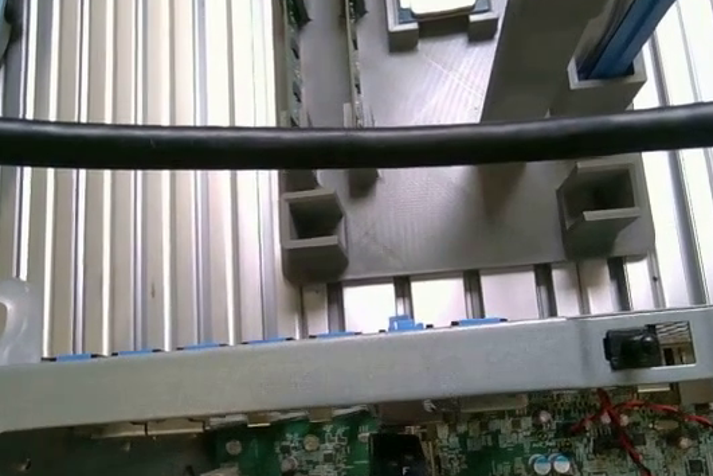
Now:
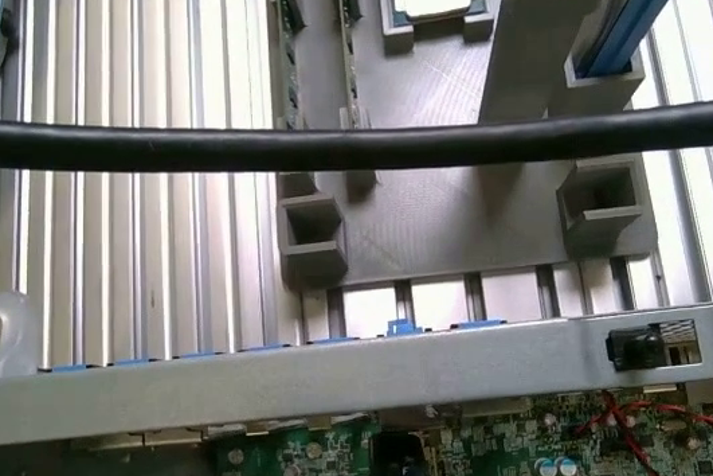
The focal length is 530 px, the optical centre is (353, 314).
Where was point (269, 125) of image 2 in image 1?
[272, 122]
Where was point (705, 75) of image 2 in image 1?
[705, 77]
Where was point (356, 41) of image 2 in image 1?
[361, 36]
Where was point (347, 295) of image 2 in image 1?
[346, 289]
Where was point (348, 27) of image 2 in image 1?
[353, 23]
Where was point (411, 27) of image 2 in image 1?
[416, 24]
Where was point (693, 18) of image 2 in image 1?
[695, 19]
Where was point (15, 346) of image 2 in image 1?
[20, 334]
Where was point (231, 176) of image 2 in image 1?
[233, 172]
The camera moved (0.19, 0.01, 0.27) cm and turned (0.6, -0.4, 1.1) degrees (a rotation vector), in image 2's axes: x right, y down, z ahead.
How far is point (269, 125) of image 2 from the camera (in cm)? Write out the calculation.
In image 1: (272, 122)
Lens distortion: small
Without the rotation = (272, 122) rotated by (-0.6, 0.4, -1.1) degrees = (272, 130)
Shift in y = 130 - 125 = 5 px, too small to triangulate
Depth by eye ≈ 33.5 cm
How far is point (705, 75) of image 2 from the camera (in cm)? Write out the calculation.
In image 1: (705, 77)
Lens distortion: small
Without the rotation = (705, 77) rotated by (-0.6, 0.4, -1.1) degrees = (704, 76)
Shift in x = 704 - 705 = -1 px, too small to triangulate
Depth by eye ≈ 30.3 cm
